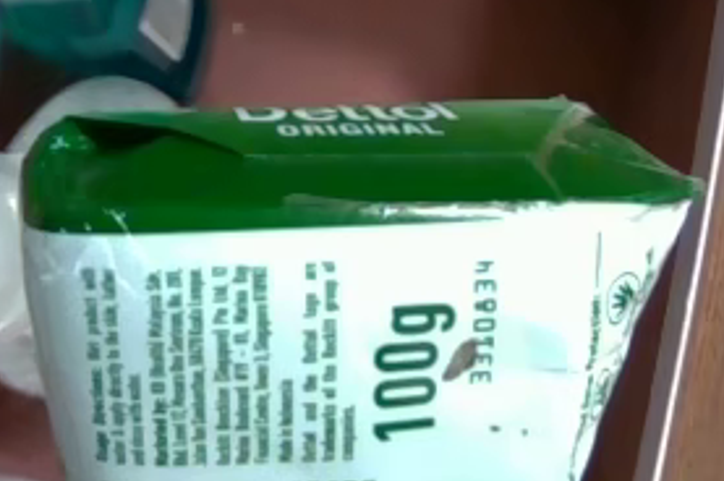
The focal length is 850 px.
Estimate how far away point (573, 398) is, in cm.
6.8
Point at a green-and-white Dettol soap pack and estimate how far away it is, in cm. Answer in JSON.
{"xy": [343, 283], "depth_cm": 6.1}
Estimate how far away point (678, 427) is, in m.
0.296
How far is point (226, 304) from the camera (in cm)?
6.1
